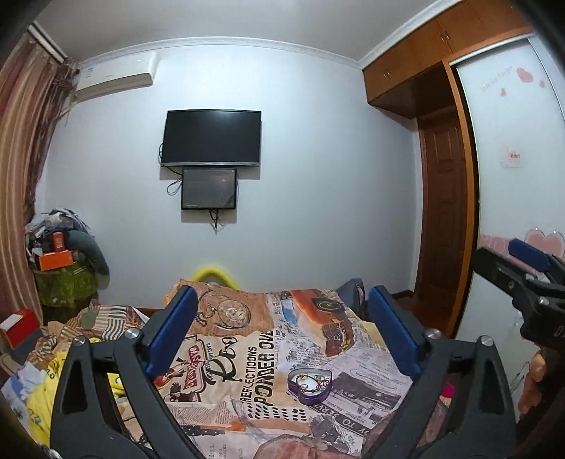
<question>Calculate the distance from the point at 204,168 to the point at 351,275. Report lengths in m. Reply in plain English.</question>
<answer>A straight line from the point at 204,168 to the point at 351,275 would be 1.53 m long.</answer>
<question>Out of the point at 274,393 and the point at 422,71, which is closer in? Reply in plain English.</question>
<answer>Of the point at 274,393 and the point at 422,71, the lower depth value goes to the point at 274,393.</answer>
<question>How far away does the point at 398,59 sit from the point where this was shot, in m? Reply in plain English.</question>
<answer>The point at 398,59 sits 1.22 m from the camera.</answer>
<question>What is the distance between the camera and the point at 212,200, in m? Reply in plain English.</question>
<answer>The camera sees the point at 212,200 at a depth of 1.45 m.</answer>
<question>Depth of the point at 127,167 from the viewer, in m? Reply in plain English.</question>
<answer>The depth of the point at 127,167 is 1.31 m.</answer>
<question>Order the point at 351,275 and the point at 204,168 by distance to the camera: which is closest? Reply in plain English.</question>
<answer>In the depth comparison of the point at 351,275 and the point at 204,168, the closer one is the point at 204,168.</answer>
